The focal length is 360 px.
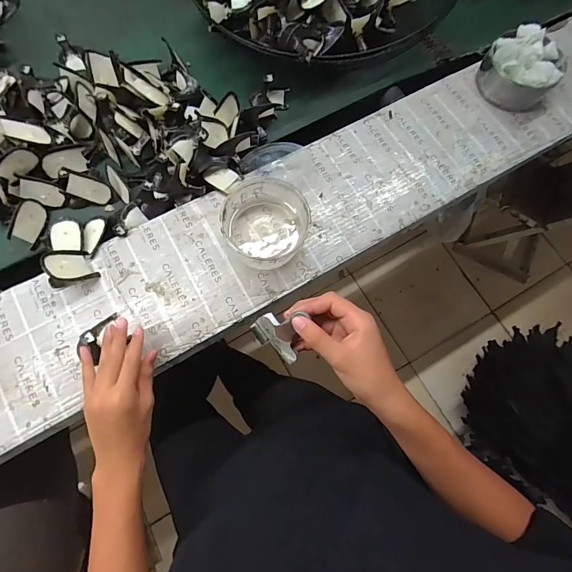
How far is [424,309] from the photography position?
55.09 inches

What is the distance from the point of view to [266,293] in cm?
51.2

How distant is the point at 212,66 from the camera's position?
2.128 ft

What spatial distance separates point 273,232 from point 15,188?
38.0 centimetres

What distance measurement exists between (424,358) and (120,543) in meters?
1.191

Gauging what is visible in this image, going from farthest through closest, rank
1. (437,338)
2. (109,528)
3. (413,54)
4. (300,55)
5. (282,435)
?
(437,338), (413,54), (300,55), (282,435), (109,528)

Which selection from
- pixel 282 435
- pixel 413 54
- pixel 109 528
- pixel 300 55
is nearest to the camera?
pixel 109 528

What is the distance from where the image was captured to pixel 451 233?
1.095 meters

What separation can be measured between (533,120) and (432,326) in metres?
0.874

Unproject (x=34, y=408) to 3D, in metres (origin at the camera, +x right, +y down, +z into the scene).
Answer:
(-0.318, 0.155, 0.451)

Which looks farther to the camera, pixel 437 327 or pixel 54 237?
pixel 437 327

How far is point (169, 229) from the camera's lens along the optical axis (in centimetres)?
53.0

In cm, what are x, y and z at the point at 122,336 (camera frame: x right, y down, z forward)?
(-19.9, 6.1, 43.7)

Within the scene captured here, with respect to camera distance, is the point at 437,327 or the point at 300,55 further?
the point at 437,327

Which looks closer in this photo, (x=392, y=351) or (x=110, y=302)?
(x=110, y=302)

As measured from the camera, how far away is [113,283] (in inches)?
19.78

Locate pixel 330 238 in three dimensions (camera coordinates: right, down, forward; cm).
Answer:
(6.6, -7.1, 54.2)

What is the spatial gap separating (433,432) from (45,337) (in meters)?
0.489

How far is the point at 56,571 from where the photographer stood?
53.7 cm

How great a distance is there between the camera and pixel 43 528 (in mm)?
542

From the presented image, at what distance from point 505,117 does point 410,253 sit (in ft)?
3.078

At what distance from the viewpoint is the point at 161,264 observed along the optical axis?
1.687 ft

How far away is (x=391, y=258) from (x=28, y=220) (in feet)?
4.258
